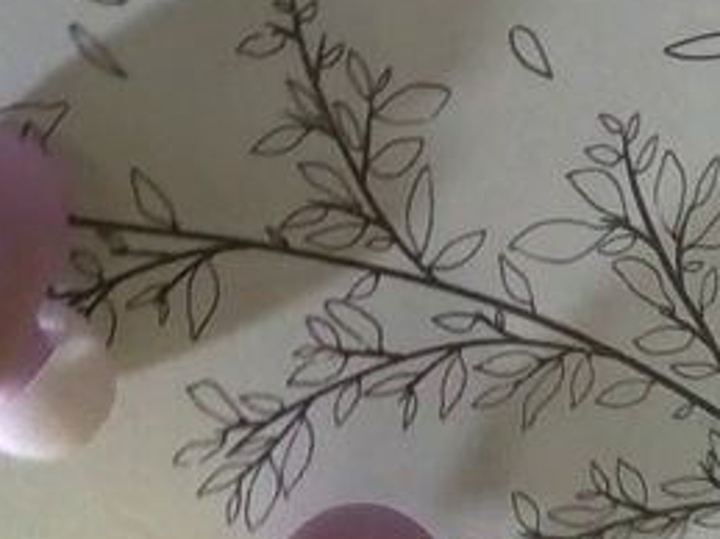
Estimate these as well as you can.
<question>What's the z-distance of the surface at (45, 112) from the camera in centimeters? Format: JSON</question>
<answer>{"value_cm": 8.7}</answer>
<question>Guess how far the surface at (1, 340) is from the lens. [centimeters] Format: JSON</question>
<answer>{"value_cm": 8.1}</answer>
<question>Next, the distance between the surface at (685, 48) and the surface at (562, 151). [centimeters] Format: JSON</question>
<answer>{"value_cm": 1.5}</answer>
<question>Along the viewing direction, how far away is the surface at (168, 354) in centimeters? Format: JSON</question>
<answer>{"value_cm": 9.6}</answer>
